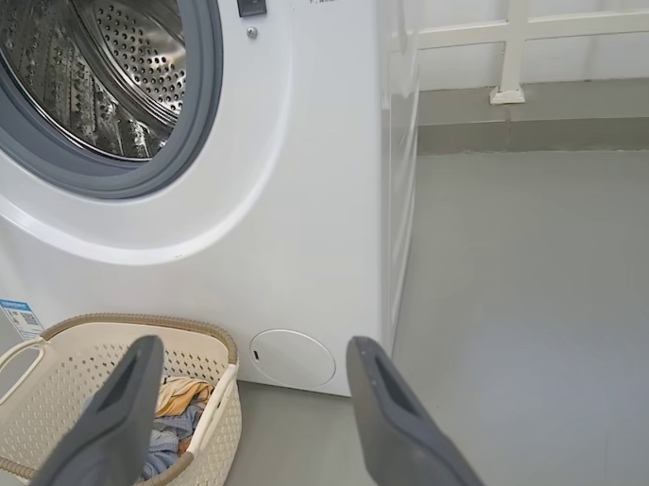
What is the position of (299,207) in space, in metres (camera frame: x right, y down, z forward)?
(-0.022, -0.032, 0.428)

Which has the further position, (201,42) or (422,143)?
(422,143)

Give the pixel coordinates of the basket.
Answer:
(50, 390)

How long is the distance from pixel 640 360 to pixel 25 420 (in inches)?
29.24

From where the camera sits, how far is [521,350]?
2.121 feet

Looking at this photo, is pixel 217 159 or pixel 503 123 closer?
pixel 217 159

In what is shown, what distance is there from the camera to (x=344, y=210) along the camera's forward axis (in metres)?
0.422

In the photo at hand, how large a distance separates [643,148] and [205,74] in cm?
100.4

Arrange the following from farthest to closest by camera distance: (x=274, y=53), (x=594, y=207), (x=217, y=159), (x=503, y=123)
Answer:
(x=503, y=123)
(x=594, y=207)
(x=217, y=159)
(x=274, y=53)

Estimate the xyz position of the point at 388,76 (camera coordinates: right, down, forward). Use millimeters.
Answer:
(48, -127, 384)

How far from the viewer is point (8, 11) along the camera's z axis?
47.9 cm

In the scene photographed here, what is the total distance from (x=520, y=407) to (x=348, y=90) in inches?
16.68

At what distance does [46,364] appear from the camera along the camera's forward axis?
533 millimetres

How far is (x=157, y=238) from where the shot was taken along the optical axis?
50.8cm

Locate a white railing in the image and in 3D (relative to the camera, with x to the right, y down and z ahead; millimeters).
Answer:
[515, 31], at (387, -433, 1066)

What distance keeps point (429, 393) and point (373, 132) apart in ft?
1.176

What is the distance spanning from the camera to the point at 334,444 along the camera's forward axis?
543mm

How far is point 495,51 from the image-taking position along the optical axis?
1179 mm

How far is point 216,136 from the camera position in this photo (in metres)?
0.423
